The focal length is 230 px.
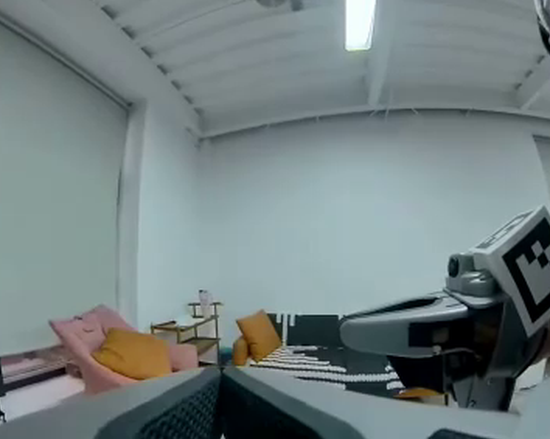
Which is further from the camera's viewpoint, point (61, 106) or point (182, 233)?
point (182, 233)

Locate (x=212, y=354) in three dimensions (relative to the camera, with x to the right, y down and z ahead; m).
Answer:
(-0.570, 1.299, 1.960)

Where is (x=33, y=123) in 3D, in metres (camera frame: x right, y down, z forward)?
(-1.315, -0.623, 0.881)

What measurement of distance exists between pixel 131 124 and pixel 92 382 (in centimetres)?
191.1

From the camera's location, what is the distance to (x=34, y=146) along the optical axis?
895 mm

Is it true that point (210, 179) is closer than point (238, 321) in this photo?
No

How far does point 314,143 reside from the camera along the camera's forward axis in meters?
2.506

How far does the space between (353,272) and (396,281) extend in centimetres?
42.2

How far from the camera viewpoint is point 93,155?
1.344 metres

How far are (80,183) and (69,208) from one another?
198 millimetres

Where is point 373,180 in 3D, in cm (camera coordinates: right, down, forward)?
(97.5, -39.2, 233.4)

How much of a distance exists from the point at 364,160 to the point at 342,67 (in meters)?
0.897

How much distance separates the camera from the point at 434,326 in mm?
137

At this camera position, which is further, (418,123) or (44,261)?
(418,123)

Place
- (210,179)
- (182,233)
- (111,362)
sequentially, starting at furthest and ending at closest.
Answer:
(210,179) > (182,233) > (111,362)

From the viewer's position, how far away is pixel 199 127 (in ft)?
8.265

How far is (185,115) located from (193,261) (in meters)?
1.509

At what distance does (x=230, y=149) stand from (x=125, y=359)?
2.358 meters

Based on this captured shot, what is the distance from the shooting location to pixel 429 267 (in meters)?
2.084

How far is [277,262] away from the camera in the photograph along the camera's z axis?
2294mm

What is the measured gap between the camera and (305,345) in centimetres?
199.6

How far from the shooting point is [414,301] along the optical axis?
0.192 m

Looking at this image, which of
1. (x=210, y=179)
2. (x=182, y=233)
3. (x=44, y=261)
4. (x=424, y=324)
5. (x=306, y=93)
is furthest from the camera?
(x=210, y=179)
